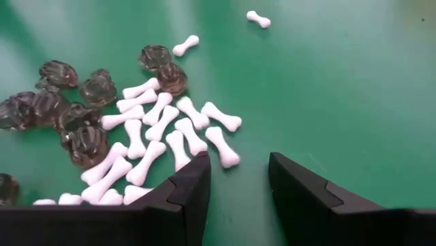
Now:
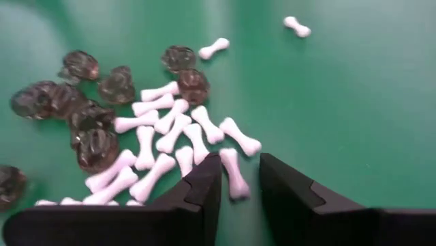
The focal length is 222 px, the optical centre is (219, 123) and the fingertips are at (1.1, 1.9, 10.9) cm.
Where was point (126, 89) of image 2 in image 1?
[108, 89]
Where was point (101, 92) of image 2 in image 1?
[84, 95]
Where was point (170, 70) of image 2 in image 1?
[148, 69]
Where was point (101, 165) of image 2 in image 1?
[94, 159]
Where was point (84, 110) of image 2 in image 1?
[70, 111]
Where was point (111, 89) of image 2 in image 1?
[93, 91]
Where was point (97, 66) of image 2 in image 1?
[74, 73]
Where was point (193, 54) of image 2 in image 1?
[167, 51]
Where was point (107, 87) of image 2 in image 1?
[89, 90]
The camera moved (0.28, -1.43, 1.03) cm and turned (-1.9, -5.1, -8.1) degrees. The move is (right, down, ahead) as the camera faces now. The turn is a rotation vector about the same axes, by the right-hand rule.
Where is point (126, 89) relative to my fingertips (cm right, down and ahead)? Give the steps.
Same point in image 1: (108, 89)
Lens distortion: small
With the camera's turn undone = (108, 89) rotated by (1.9, 5.1, 8.1) degrees = (137, 69)
Disparity in y = 69 − 89 = -20 px
Pixels from centre = 69 − 123 = -54 px
Depth = (focal length × move down − pixels from centre × move ahead) / disparity = (222 × (-1.43) − (-54) × 1.03) / (-20) = (-317.46 − (-55.62)) / (-20) = -261.84 / (-20) = 13.1 cm
Right of the camera = (x − centre x) × depth / focal length = (126 − 219) × 13.1 / 222 = -5.5 cm
Down from the camera = (y − centre y) × depth / focal length = (89 − 123) × 13.1 / 222 = -2.0 cm
Offset = (right, down, depth) − fingertips = (-5.5, -2.0, 13.1) − (1.1, 1.9, 10.9) = (-6.6, -3.9, 2.2) cm
Between the fingers? no
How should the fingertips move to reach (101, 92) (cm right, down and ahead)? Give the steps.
Same point in image 1: (84, 95)
Lens distortion: small
With the camera's turn undone = (84, 95) rotated by (1.9, 5.1, 8.1) degrees = (114, 72)
Disparity in y = 72 − 92 = -20 px
Pixels from centre = 72 − 123 = -51 px
Depth = (focal length × move down − pixels from centre × move ahead) / disparity = (222 × (-1.43) − (-51) × 1.03) / (-20) = (-317.46 − (-52.53)) / (-20) = -264.93 / (-20) = 13.2 cm
Right of the camera = (x − centre x) × depth / focal length = (101 − 219) × 13.2 / 222 = -7.0 cm
Down from the camera = (y − centre y) × depth / focal length = (92 − 123) × 13.2 / 222 = -1.8 cm
Offset = (right, down, depth) − fingertips = (-7.0, -1.8, 13.2) − (1.1, 1.9, 10.9) = (-8.1, -3.7, 2.3) cm
Between the fingers? no
